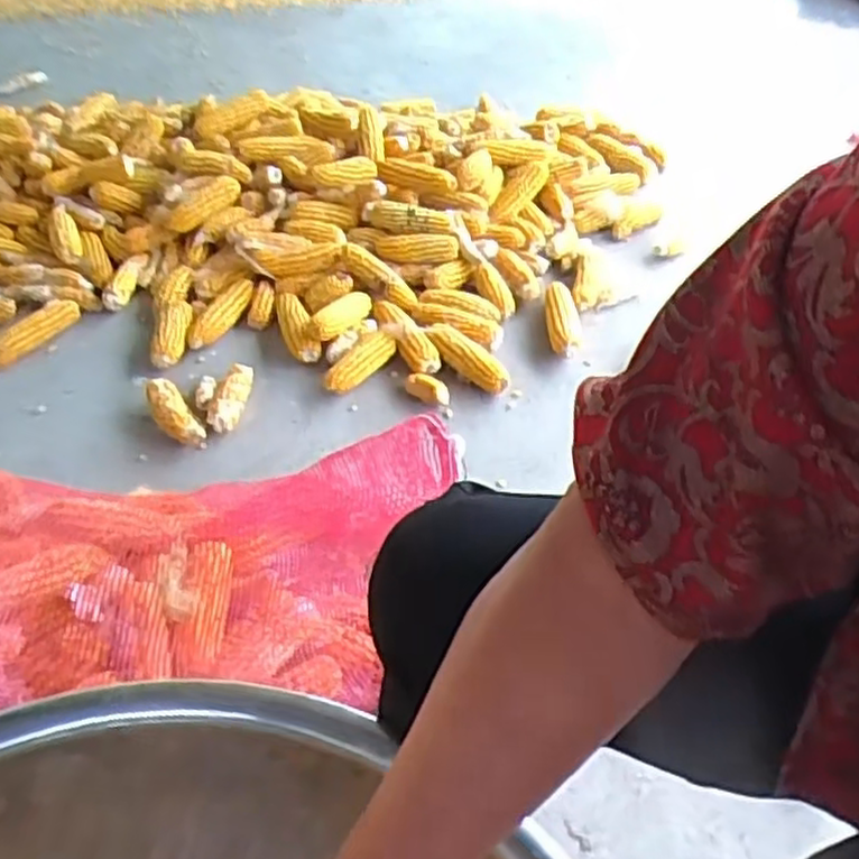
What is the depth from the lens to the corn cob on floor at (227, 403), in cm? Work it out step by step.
Opposite edges: (244, 364), (215, 433)
Physical size across the line of sight: about 10.3 cm
Size in the image = sqrt((244 - 215)^2 + (433 - 364)^2) = 75 px
Focal length: about 820 px
Depth = focal length * physical size / size in the image = 820 * 10.3 / 75 = 112.6 cm
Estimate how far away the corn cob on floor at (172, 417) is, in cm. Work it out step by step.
Opposite edges: (149, 379), (196, 448)
Physical size across the line of sight: about 11.3 cm
Size in the image = sqrt((196 - 149)^2 + (448 - 379)^2) = 83 px
Depth = focal length * physical size / size in the image = 820 * 11.3 / 83 = 111.6 cm
